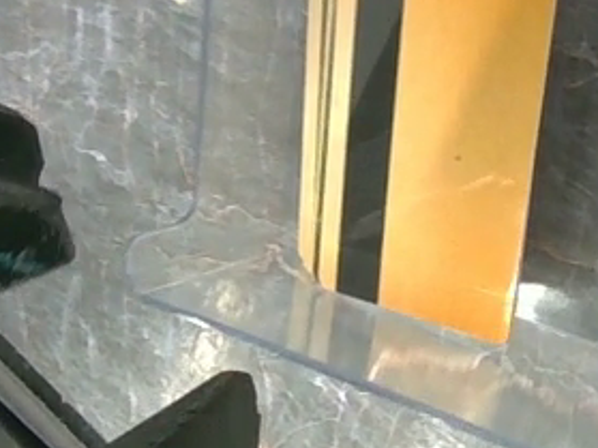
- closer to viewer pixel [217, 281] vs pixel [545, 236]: Pixel [545, 236].
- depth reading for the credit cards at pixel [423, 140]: 20.6 cm.
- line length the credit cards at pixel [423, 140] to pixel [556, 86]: 3.6 cm.
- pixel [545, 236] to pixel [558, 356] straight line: 3.1 cm.
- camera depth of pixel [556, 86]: 21.3 cm.
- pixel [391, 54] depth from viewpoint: 20.8 cm.
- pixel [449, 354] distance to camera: 24.6 cm.
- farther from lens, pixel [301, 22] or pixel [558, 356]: Pixel [301, 22].
